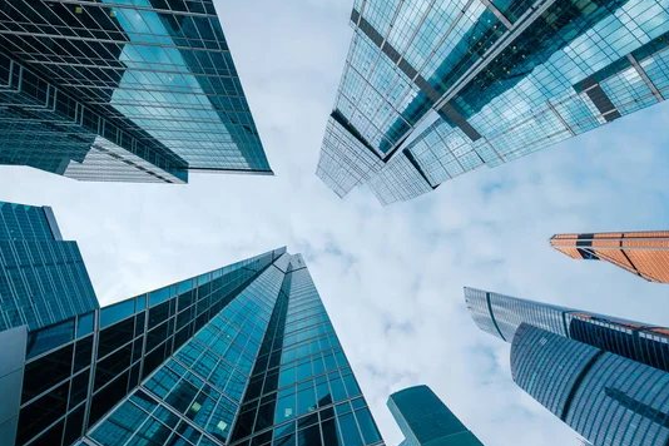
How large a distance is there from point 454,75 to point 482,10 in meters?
17.0

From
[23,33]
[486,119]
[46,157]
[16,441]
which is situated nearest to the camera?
[16,441]

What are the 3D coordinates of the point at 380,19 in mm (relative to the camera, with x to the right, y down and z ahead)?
(8812, -39719, 66679)

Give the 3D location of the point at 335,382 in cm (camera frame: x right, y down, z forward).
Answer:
(0, 997, 2117)

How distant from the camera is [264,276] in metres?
64.1

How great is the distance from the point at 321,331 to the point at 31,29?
3518cm

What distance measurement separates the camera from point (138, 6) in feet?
80.9

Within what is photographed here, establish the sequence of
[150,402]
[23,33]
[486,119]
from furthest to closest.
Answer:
[486,119], [23,33], [150,402]

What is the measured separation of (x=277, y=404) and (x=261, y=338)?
15.5m

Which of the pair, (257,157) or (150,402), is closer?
(150,402)

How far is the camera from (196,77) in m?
34.9

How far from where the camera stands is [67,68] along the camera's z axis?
33.1 meters

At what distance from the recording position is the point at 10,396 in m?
9.42

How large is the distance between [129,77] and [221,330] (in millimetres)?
27550

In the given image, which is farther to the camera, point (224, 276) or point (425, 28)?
point (425, 28)

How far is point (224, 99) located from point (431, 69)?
44.4 m

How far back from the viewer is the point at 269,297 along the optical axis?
5177 cm

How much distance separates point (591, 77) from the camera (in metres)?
55.6

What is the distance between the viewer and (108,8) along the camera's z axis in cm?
2467

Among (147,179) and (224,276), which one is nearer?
(224,276)

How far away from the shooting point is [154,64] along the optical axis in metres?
32.4

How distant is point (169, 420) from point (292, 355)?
11.7 m

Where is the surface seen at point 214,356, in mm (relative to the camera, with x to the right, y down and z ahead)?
(-8962, 9971, 25081)
